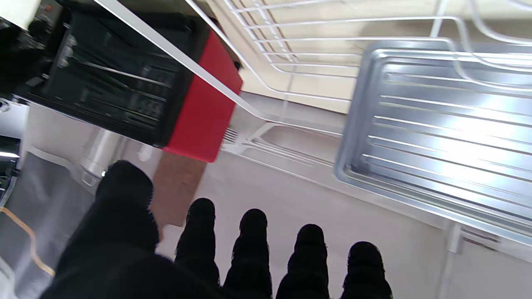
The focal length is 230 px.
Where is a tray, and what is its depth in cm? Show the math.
Location: (434, 152)
Edge pixels: (427, 210), (477, 62)
Span in the image = √((477 - 427)² + (210 - 62)²) = 156 px
True span ≈ 14.3 cm
Depth = focal length · true span / span in the image = 230 · 14.3 / 156 = 21.1 cm
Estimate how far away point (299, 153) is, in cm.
53.2
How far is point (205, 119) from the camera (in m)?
0.341
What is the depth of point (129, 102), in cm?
49.2
